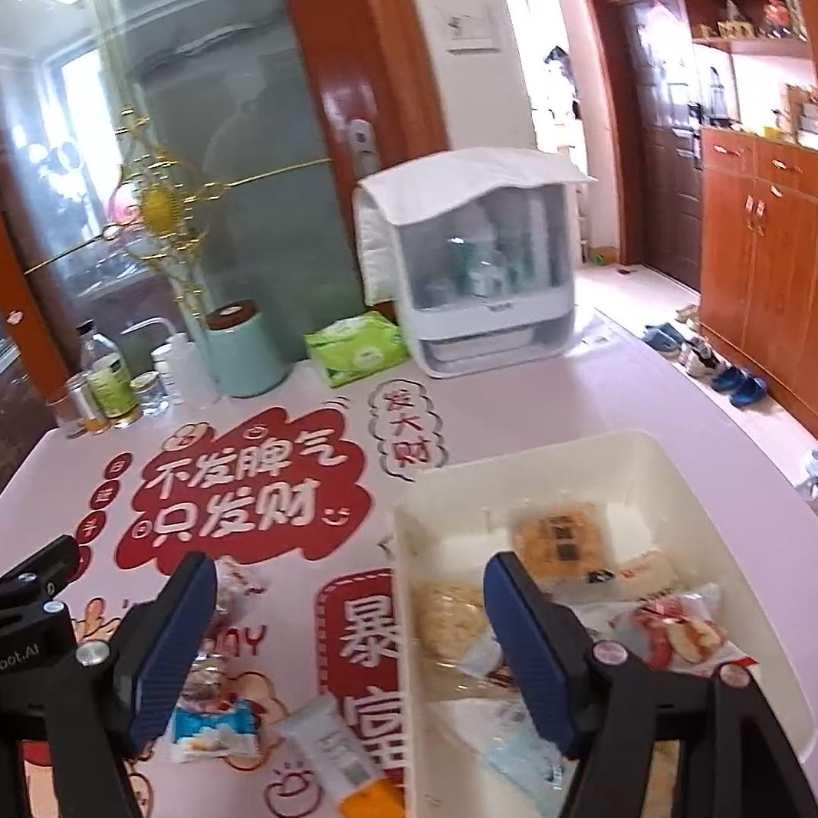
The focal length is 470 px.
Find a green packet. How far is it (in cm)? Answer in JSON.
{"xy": [358, 347], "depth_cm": 69.0}
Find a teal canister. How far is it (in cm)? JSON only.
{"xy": [248, 365], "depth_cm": 71.9}
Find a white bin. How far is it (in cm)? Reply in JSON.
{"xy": [461, 517], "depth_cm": 41.0}
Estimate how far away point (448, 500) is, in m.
0.400
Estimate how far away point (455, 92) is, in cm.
57.3
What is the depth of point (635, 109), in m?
2.090
